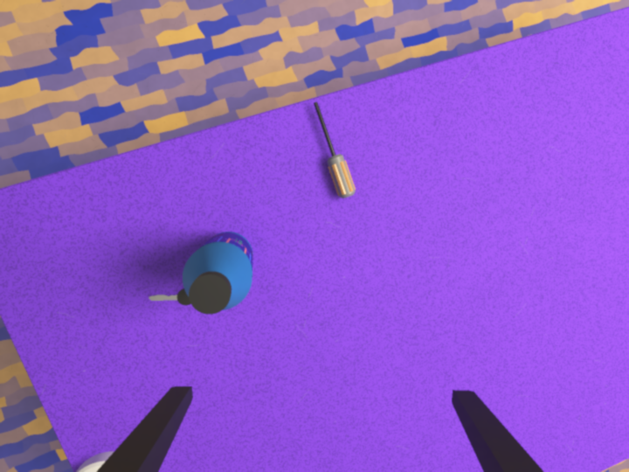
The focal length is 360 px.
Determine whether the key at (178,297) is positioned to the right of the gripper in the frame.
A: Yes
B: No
B
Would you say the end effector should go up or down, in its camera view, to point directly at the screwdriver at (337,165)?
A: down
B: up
B
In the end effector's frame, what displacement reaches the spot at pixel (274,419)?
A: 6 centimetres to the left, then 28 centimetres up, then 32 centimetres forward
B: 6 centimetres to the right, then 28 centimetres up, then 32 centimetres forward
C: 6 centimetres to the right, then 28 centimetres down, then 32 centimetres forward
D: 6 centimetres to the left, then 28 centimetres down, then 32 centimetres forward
D
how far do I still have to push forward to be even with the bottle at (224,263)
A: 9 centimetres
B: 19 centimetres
B
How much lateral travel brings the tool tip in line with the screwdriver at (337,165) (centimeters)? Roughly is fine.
2 centimetres to the right
